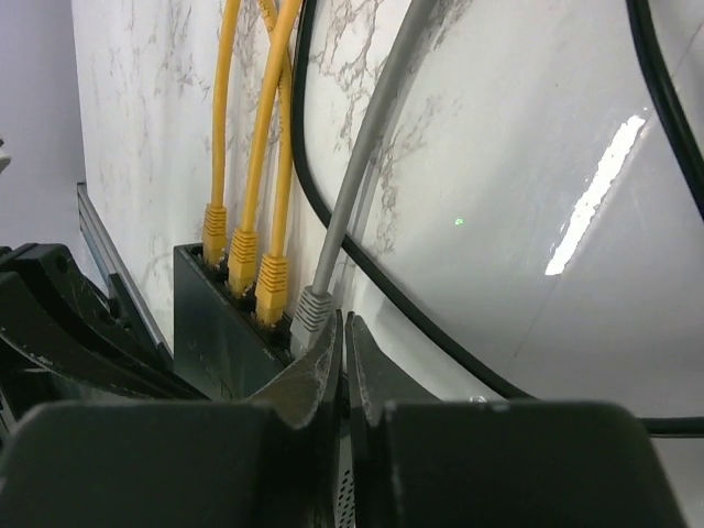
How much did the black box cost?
The photo doesn't show what the box cost, so I can't tell.
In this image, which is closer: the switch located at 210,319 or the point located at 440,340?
The point located at 440,340.
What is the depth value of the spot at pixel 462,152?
About 11.9 cm.
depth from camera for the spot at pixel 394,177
About 14.0 cm.
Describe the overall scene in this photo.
A dark gripper reaches over a pale, glossy marble-patterned surface. Several yellow cables and a grey one run to a black box, and black cable curves across the surface. A bright streak of light reflects off the shiny surface.
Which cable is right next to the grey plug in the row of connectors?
A yellow cable is plugged in right next to the grey plug.
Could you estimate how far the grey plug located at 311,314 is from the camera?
About 16.8 cm.
